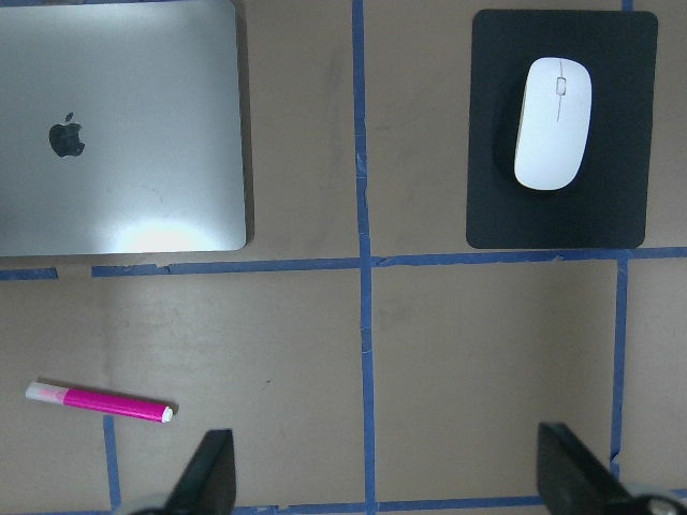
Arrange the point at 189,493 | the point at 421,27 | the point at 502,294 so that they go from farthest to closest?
the point at 502,294
the point at 421,27
the point at 189,493

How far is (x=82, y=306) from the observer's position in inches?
18.01

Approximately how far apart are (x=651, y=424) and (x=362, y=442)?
280 millimetres

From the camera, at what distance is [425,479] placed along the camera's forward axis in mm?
481

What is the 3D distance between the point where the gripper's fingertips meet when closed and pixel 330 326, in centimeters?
30.5

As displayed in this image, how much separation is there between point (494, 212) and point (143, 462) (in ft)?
1.340

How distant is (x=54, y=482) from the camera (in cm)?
47.6

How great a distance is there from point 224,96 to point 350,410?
1.015 ft

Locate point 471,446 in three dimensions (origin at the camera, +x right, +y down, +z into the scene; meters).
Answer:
(0.117, 0.186, 0.478)

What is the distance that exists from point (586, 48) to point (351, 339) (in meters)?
0.336

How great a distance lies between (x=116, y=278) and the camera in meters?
0.455

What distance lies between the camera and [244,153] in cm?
44.2

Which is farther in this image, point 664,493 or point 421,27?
point 664,493

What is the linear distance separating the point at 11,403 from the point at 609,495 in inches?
20.79

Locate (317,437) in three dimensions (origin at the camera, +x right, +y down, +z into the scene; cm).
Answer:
(-3.1, 17.6, 47.5)

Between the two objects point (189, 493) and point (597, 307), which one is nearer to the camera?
point (189, 493)

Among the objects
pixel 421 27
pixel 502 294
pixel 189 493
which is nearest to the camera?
pixel 189 493

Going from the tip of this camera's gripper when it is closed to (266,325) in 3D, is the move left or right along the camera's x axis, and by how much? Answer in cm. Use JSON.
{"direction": "left", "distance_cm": 8.8}

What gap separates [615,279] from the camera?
1.516ft

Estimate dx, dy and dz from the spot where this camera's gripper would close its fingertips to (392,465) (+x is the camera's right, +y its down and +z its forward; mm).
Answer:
(30, 144, 320)

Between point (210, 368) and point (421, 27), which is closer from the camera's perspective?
point (421, 27)

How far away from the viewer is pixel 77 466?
18.70 inches

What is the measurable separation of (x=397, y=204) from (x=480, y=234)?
0.266ft

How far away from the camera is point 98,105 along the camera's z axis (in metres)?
0.429

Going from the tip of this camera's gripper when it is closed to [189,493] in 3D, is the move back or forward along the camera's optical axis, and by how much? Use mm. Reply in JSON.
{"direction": "back", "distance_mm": 48}

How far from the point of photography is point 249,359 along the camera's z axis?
46.6cm

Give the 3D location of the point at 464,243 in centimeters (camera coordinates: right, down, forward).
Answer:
(10.5, -1.0, 45.6)
